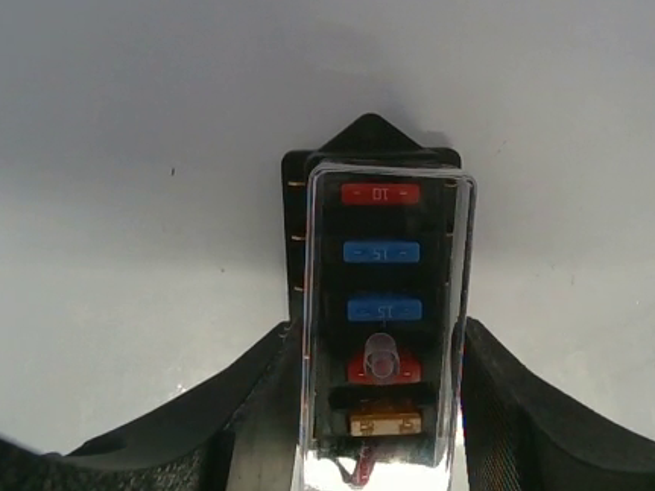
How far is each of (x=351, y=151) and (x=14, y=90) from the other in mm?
97

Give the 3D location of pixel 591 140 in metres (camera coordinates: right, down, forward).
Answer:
(0.081, -0.032, 0.177)

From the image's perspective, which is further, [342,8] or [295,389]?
[342,8]

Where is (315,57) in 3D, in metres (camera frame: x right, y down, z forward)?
(-0.003, -0.054, 0.173)

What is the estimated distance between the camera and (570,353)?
191 mm

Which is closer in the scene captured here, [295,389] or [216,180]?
[295,389]

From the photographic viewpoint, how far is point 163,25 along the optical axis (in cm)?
17.2

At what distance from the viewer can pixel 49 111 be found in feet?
0.583

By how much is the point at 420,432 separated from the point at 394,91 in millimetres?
96

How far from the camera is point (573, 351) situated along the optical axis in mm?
191

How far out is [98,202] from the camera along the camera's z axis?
7.20 inches

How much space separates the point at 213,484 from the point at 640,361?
16.9cm

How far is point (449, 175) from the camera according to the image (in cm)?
14.2

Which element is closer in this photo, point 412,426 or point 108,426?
point 412,426

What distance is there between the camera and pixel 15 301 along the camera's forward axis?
0.621 feet

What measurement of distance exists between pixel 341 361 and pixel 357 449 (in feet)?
0.078

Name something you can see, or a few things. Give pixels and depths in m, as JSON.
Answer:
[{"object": "fuse box", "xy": [379, 330], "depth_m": 0.149}]

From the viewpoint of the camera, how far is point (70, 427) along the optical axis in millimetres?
198
